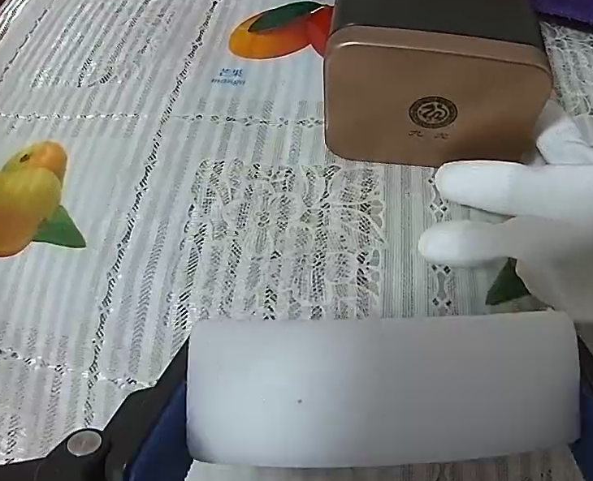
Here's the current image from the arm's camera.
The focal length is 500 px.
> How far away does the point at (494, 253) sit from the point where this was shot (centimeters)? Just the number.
16.3
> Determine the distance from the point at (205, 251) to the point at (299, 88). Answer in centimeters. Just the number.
9.1
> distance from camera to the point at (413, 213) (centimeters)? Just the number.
19.1
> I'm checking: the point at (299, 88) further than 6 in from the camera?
Yes
